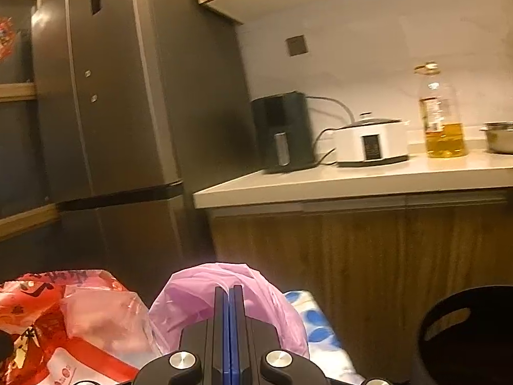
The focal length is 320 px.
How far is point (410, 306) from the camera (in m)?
0.77
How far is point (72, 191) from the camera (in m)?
1.17
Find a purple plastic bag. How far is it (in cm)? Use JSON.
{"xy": [184, 302], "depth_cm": 13.8}
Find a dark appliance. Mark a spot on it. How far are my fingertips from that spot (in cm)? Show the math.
Where the fingertips would meet: at (229, 307), depth ≈ 12.9 cm
Dark appliance: at (281, 117), depth ≈ 114.3 cm
Ahead = object depth - fingertip depth = 114.3 - 12.9 = 101.4 cm
Right of the fingertips ≈ 20.4 cm
Down from the fingertips ≈ -42.5 cm
Total distance = √(ahead² + right² + down²) = √(101.4² + 20.4² + (-42.5)²) = 111.8 cm
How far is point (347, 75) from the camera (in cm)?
117.6
